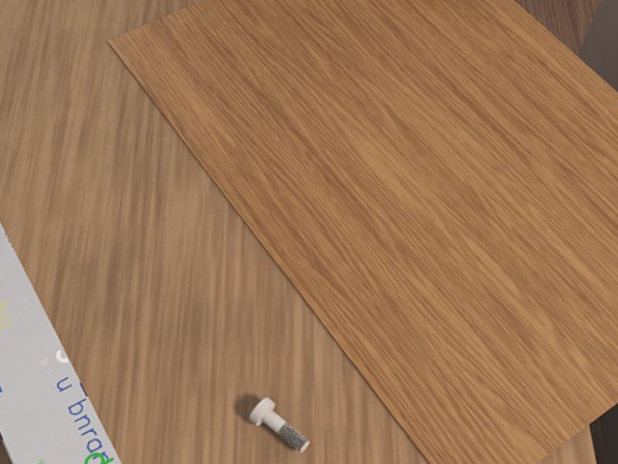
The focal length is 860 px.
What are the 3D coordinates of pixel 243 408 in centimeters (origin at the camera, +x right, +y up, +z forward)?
(-3.6, -9.7, 47.6)

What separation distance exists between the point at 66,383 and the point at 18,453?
1.60 inches

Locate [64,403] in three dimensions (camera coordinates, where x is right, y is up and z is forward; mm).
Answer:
(-123, -86, 435)

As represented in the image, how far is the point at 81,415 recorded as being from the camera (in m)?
0.43

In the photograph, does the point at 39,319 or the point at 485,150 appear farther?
the point at 485,150

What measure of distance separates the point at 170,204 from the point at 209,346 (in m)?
0.10

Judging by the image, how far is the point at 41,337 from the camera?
454 mm

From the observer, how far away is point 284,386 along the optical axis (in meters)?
0.48

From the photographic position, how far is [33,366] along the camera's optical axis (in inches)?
17.52

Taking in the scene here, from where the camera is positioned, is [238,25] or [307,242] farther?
[238,25]

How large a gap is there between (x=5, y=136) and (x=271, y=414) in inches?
10.39

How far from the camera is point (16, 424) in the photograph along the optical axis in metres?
0.43

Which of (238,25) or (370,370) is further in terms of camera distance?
(238,25)

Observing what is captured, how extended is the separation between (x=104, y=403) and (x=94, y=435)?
48 mm

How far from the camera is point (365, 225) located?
543 millimetres

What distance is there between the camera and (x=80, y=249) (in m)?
0.53

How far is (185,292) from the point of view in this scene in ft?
1.69
